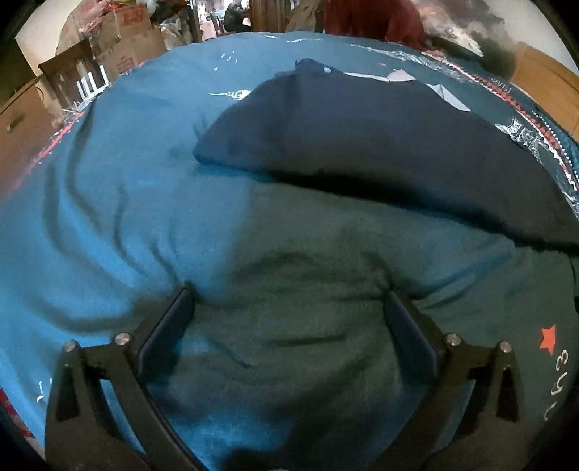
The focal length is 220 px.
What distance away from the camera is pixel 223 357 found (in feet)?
0.255

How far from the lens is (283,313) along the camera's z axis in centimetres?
8.9

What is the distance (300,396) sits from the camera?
67 mm

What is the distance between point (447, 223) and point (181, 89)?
33.1 cm

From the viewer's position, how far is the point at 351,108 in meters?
0.141

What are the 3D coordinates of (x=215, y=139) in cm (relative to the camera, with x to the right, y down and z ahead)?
(-4.7, -6.1, 13.3)

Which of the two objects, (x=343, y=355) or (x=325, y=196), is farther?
(x=325, y=196)

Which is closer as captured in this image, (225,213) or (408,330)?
(408,330)

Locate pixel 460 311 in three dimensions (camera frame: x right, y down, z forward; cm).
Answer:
(8.7, 3.9, 8.1)

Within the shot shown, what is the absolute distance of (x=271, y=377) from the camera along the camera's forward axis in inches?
2.86

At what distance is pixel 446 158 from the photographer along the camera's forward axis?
4.44 inches

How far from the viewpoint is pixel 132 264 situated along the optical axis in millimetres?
98

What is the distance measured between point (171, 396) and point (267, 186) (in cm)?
11.2

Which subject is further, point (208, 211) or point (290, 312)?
point (208, 211)

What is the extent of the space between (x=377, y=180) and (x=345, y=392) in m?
0.100

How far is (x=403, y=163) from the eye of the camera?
0.111m

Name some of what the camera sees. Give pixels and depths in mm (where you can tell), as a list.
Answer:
- red star [548,338]
- teal printed sheet [108,202]
- dark navy garment [362,133]: 125 mm

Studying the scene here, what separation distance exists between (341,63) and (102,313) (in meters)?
0.459
